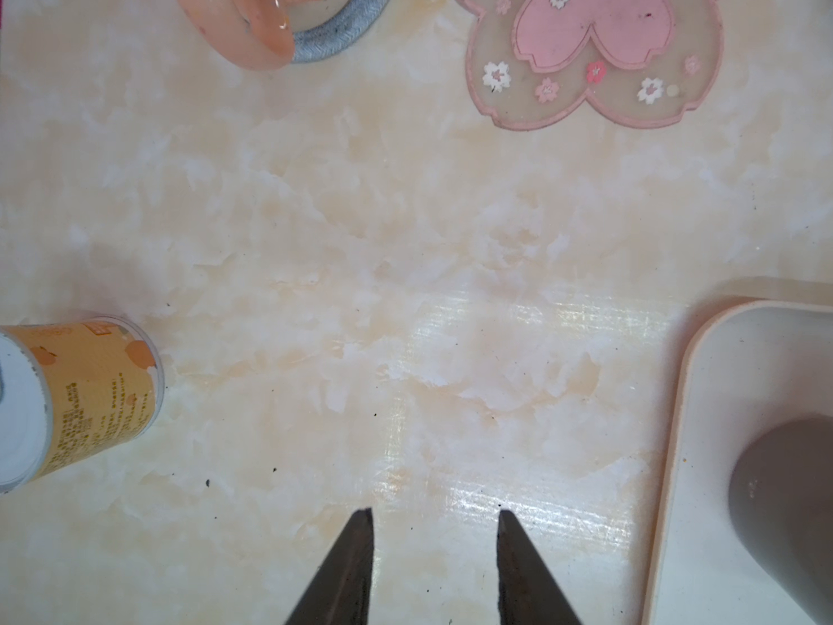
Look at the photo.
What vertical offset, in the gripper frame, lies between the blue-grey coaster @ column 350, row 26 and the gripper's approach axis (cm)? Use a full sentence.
For the arm to point straight at the blue-grey coaster @ column 350, row 26, its up/down shift in the gripper's own frame is 12.3 centimetres up.
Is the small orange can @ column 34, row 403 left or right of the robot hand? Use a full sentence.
In this image, the small orange can @ column 34, row 403 sits on the gripper's left.
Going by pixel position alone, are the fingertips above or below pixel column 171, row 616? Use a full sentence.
In the picture, the fingertips are above pixel column 171, row 616.
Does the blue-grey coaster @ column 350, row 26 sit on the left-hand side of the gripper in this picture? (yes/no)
yes
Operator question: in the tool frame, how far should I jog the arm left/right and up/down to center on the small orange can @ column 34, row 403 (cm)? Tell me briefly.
You'd move 17.9 centimetres left and 2.3 centimetres down.
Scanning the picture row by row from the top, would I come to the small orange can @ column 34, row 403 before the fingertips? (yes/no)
Yes.
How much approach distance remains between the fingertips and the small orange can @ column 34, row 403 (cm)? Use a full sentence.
The approach-axis offset between the TCP and the small orange can @ column 34, row 403 is 7.2 centimetres.
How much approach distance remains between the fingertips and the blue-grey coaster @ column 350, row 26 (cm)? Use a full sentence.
Looking down the gripper's axis, the fingertips are behind the blue-grey coaster @ column 350, row 26 by 17.6 centimetres.
